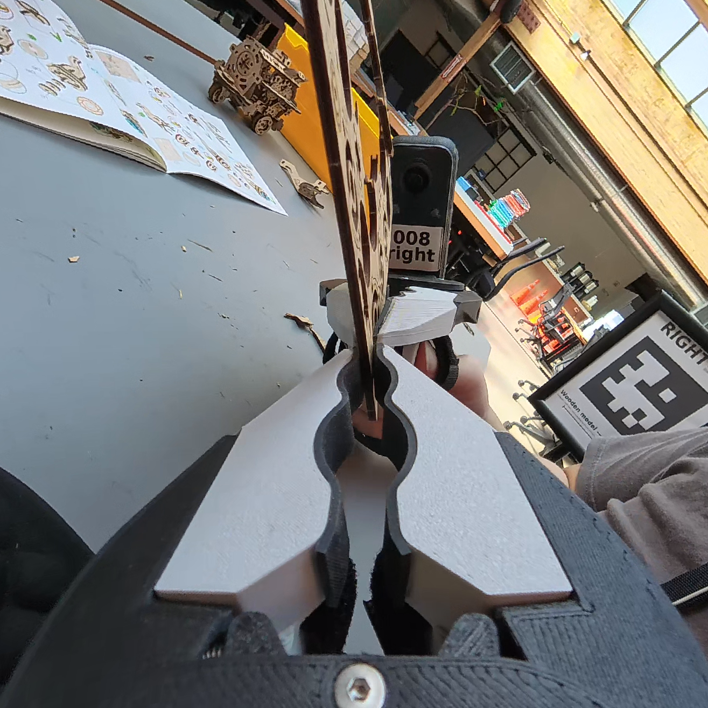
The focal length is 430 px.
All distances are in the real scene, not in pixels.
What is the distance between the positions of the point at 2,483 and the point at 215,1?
132.89 inches

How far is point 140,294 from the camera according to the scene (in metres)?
0.243

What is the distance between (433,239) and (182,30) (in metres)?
0.562

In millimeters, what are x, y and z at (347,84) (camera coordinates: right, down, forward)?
(-1, -70, 122)

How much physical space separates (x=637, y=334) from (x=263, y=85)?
2.384 ft

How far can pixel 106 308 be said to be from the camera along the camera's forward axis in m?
0.221

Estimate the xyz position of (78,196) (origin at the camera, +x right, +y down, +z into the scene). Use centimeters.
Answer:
(-15.3, -8.6, 26.1)

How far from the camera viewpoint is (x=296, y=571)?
66 mm

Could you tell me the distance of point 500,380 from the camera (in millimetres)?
4122

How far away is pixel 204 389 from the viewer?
0.758 feet

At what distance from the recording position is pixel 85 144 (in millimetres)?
299

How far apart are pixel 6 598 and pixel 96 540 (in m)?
0.040

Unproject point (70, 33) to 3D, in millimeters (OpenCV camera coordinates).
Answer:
(-199, -223, 340)

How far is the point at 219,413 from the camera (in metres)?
0.227

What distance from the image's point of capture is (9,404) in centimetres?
15.9

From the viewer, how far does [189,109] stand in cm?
46.5
